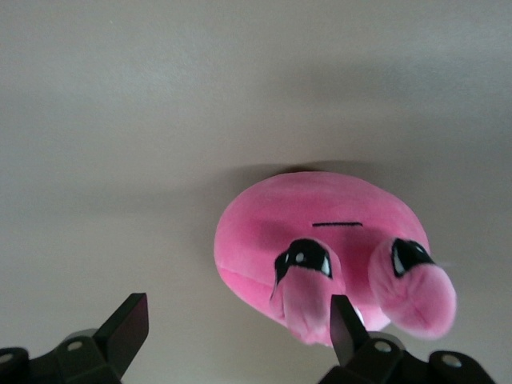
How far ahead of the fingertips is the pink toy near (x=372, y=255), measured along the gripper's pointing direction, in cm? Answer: 3.3
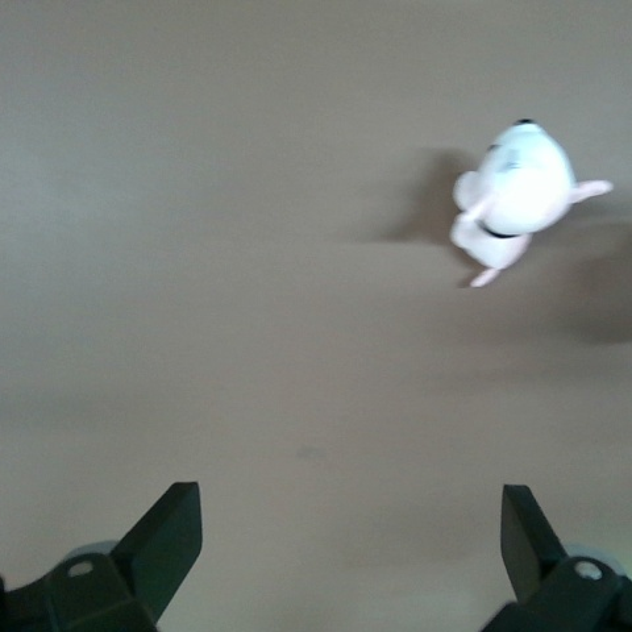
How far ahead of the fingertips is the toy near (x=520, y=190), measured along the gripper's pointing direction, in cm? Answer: 34.9
